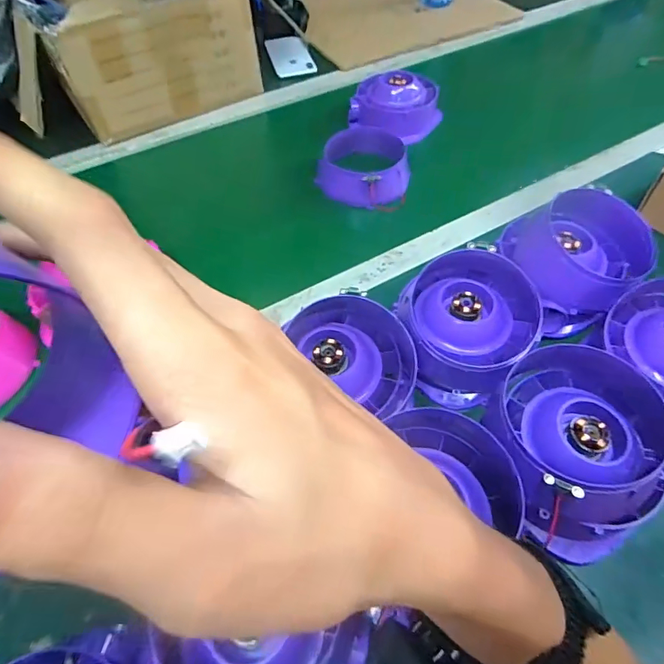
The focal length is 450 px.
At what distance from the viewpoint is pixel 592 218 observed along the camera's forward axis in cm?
46.0

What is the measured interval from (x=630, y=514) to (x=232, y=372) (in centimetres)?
35.1

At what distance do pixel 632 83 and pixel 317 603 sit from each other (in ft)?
4.169

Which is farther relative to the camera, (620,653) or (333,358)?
(333,358)

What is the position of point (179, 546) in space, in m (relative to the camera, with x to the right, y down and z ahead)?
(-0.027, 0.039, 0.085)

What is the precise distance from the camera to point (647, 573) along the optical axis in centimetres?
34.9

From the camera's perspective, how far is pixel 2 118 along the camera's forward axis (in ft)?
2.224

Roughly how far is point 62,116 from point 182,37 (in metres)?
0.211

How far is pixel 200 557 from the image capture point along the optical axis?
0.088 meters

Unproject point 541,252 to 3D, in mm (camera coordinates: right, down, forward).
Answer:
(220, -83, 457)

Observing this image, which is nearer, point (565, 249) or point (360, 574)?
point (360, 574)

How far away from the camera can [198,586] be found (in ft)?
0.286

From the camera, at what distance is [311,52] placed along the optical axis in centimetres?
82.8

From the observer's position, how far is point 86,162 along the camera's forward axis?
0.690 metres

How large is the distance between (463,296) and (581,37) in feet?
3.568

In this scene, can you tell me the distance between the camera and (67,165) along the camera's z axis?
682 mm

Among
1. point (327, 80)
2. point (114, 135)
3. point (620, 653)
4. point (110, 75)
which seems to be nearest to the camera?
point (620, 653)

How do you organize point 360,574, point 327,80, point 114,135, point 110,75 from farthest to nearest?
point 327,80 → point 114,135 → point 110,75 → point 360,574

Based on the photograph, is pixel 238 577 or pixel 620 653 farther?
pixel 620 653

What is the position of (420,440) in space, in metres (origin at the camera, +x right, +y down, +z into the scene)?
(0.075, 0.090, 0.381)

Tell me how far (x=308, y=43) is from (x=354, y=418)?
920 millimetres

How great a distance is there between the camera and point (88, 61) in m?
0.611

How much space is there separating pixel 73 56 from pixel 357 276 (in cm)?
48.8
